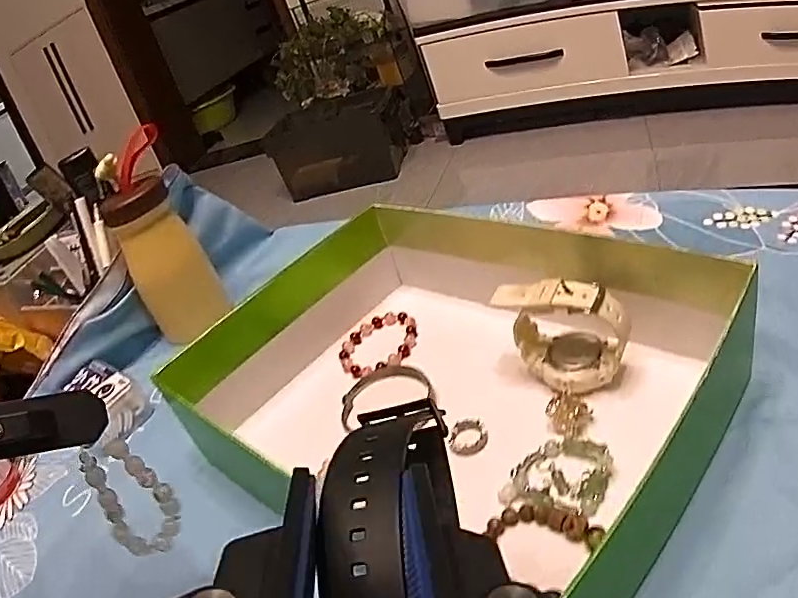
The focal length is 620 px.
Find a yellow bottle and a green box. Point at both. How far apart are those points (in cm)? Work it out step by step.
Yellow bottle: at (175, 280), depth ~ 49.8 cm
Green box: at (692, 307), depth ~ 29.1 cm
Offset across the image ~ 33.1 cm
Depth offset = 49.8 - 29.1 = 20.7 cm
Straight-line distance = sqrt(offset across the image**2 + depth offset**2) = sqrt(33.1**2 + 20.7**2) = 39.0 cm
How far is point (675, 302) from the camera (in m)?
0.298
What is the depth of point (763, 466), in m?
0.244
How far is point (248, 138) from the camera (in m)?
2.855
